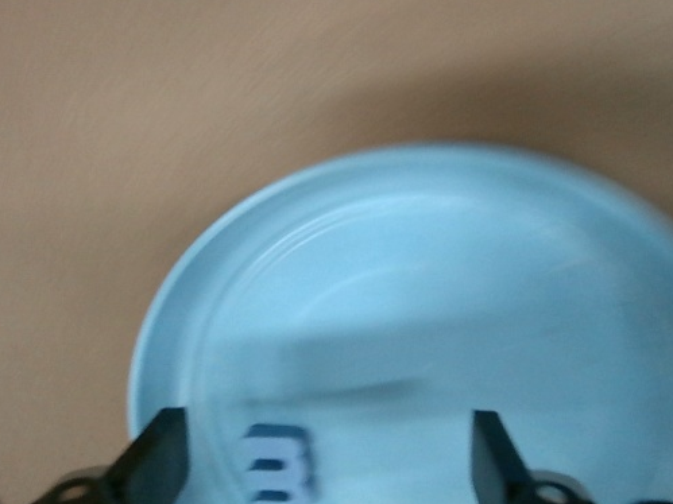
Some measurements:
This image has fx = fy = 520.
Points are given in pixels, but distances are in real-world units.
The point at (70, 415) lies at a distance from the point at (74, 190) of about 9.5 centimeters.
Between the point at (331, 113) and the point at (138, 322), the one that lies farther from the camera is the point at (138, 322).
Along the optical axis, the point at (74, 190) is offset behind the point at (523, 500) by 8.9 centimeters.
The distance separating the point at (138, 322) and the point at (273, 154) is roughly 8.5 centimeters.
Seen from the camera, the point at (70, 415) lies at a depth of 22.1 centimeters.
